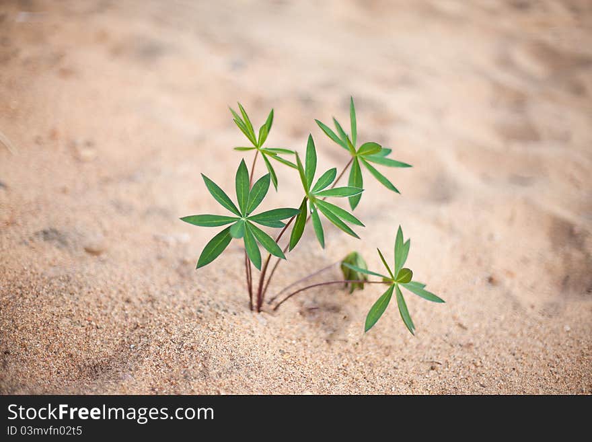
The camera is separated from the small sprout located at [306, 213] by 31.5 cm.
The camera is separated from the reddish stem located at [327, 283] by 36.2 cm.
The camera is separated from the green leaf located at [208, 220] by 32.7 cm.
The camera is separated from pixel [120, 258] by 43.9 cm.
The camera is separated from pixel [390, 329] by 42.3 cm.
